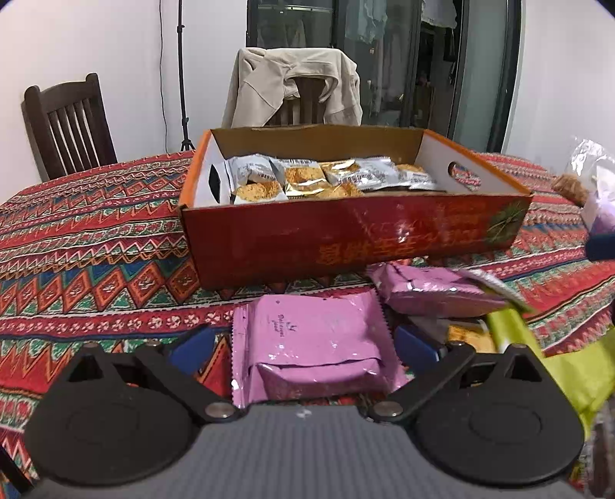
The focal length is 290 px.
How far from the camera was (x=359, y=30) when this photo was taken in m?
1.747

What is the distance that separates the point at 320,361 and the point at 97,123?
1020mm

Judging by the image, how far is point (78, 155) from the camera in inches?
23.97

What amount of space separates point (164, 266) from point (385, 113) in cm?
232.1

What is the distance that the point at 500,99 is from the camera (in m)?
1.826

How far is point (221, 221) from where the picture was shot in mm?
167

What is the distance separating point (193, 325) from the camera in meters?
0.176

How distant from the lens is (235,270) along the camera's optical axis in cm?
19.5

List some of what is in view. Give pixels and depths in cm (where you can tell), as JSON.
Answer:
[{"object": "red cardboard box", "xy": [346, 238], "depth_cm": 19.8}, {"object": "clear bag", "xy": [588, 173]}, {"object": "beige jacket", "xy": [292, 85], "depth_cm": 97.7}, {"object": "pink snack packet", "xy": [308, 342], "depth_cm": 14.7}]

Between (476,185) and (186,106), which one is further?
(186,106)

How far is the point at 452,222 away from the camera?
0.214 m

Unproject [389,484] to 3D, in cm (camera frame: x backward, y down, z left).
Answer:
(-3.7, 4.0, -1.5)

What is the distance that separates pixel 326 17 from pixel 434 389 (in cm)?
216.6

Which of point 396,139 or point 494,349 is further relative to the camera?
point 396,139

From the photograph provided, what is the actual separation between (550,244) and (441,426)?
375 millimetres

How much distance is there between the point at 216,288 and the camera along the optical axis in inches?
7.94

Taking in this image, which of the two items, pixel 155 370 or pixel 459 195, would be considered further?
pixel 459 195

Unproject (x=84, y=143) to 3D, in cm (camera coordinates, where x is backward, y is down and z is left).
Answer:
(-63.5, -34.5, 67.7)
